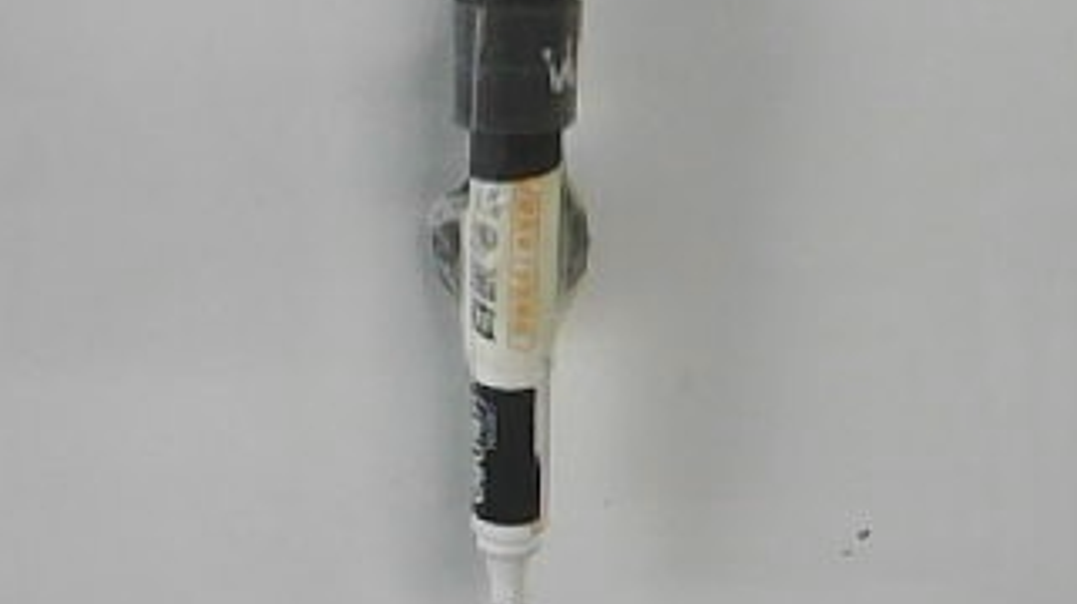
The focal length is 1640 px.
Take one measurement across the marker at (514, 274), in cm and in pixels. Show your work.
Physical span ≈ 2.1 cm
Edges: (457, 275), (574, 274)
Apparent span = √((574 − 457)² + (275 − 274)²) = 117 px
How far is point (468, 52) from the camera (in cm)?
26.7
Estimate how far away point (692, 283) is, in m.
0.317
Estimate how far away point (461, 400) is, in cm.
32.8
